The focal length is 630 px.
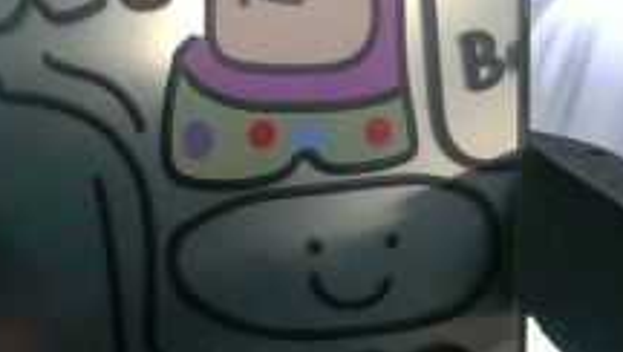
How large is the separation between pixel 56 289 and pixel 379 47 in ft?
0.17

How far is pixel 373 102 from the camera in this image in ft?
0.28

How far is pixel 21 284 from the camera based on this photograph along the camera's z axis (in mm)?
73

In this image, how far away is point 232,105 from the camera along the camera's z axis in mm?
79

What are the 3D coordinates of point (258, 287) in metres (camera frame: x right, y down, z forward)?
(-0.007, 0.015, 0.082)

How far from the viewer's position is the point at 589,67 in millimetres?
371

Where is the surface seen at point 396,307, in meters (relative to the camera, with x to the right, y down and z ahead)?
(0.011, 0.018, 0.088)

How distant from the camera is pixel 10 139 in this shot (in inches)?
2.83

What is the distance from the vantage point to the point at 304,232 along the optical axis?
0.274 ft

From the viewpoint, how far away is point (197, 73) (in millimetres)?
77

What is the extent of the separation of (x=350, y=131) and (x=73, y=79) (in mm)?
36

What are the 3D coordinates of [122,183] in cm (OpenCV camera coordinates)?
(-2.3, 0.1, 7.5)

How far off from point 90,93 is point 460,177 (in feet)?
0.17

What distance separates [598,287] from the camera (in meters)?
0.08

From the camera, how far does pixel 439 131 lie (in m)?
0.09

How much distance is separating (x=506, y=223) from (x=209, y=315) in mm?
43

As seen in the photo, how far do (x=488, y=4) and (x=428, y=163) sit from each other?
0.02 meters
